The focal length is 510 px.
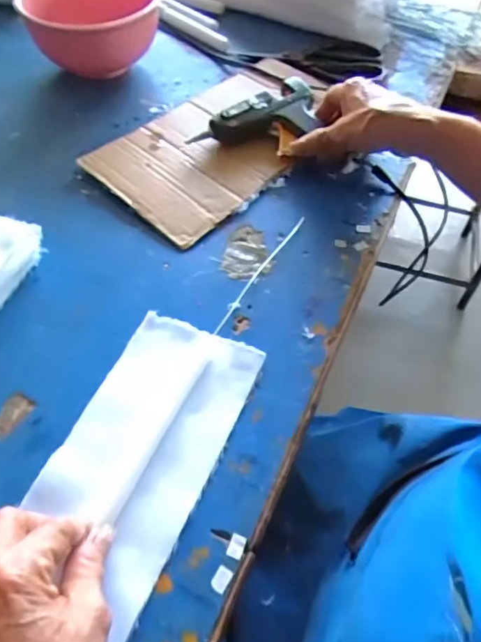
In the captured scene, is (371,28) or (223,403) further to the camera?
(371,28)

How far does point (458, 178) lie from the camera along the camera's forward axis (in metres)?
0.402

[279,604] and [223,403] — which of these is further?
[279,604]

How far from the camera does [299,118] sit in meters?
0.493

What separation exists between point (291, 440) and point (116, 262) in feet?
0.662

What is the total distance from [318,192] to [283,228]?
0.202ft

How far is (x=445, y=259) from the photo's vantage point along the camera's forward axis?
1.406 metres

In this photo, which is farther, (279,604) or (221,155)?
(221,155)

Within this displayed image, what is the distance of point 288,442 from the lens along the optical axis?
332mm

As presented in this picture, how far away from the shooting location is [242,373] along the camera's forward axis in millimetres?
357

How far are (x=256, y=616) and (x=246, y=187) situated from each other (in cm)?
35.0

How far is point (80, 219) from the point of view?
445 millimetres

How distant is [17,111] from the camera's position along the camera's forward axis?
1.692 feet

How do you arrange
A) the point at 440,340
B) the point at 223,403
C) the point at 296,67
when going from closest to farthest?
1. the point at 223,403
2. the point at 296,67
3. the point at 440,340

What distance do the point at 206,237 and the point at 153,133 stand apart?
14.7 centimetres

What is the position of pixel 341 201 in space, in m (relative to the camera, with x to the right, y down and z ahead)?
(0.092, -0.109, 0.464)

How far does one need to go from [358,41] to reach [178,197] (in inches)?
14.05

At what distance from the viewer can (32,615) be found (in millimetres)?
210

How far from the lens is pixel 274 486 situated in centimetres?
31.7

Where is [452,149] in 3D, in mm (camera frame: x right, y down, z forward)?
(164, -133, 396)

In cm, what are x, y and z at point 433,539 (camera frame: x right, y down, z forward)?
(8.5, 9.6, 23.1)

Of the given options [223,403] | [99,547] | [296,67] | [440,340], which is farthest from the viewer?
[440,340]

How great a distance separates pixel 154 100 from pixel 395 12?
32.2 centimetres
